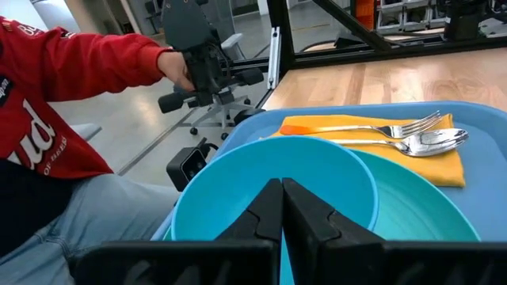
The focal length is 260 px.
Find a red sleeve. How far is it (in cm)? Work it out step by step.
Position in the image: (89, 64)
Endpoints: (19, 59), (163, 75)
Apparent size = sqrt((163 - 19)^2 + (75 - 59)^2) = 145 px
Physical size: about 25.6 cm
Depth = focal length * physical size / apparent size = 260 * 25.6 / 145 = 45.9 cm
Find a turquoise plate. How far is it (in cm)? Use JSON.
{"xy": [420, 216], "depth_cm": 21.4}
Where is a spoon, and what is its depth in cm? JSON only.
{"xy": [426, 143], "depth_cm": 28.0}
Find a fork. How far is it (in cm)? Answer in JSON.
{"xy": [394, 131], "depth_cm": 32.9}
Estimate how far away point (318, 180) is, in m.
0.234
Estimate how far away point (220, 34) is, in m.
2.094
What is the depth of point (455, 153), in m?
0.269
